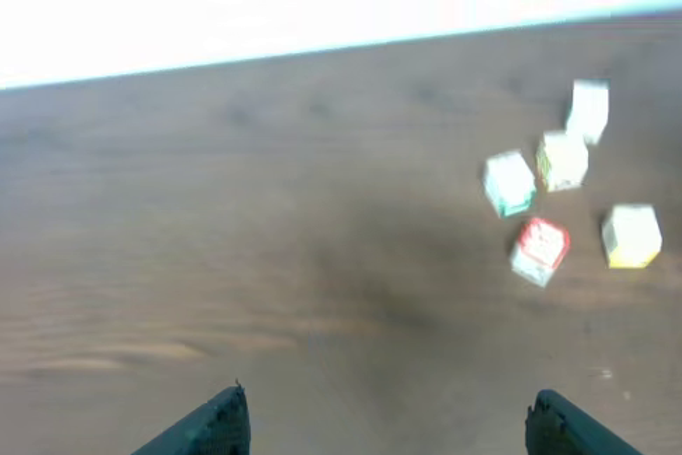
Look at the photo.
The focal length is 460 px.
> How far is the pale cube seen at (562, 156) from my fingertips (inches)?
roughly 13.4 inches
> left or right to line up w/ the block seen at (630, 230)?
My answer: right.
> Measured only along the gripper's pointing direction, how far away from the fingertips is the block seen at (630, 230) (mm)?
About 248 millimeters, forward only.
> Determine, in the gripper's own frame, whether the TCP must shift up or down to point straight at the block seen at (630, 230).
You'd move down.
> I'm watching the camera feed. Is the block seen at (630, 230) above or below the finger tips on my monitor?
In the picture, the block seen at (630, 230) is above the finger tips.
